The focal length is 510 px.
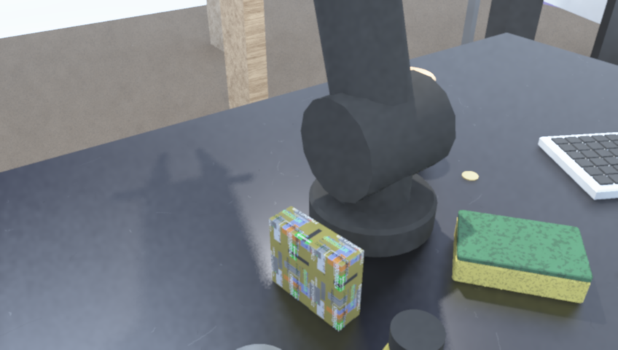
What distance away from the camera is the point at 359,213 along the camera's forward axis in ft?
1.669

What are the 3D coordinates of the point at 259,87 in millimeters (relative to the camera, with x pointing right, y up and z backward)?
(-241, 421, -2460)

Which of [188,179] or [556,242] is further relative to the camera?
[188,179]

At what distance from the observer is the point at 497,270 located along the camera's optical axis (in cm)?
45.7

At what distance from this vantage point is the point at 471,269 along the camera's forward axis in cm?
46.3

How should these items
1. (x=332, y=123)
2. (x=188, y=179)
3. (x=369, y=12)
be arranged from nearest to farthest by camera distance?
(x=369, y=12), (x=332, y=123), (x=188, y=179)

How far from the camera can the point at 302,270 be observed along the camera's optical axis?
0.431m

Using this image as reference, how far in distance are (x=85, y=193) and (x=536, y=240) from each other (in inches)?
19.44

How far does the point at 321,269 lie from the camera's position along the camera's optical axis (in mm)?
409

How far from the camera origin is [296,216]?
17.29 inches

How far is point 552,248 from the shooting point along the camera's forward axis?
1.537ft

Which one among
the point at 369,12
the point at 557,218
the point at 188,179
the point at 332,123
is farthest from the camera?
the point at 188,179

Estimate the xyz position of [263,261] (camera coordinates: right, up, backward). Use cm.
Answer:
(-4.5, -8.5, -50.1)

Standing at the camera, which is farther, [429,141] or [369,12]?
[429,141]

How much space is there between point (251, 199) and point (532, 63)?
2.151 feet

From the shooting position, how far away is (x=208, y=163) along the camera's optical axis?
0.656 meters

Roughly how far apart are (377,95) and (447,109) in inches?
3.08

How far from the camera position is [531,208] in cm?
57.3

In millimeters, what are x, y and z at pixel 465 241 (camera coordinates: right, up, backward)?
(146, -62, -476)

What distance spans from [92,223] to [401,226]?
329mm

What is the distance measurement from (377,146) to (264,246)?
0.542 feet

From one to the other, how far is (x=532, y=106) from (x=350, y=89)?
46.9cm
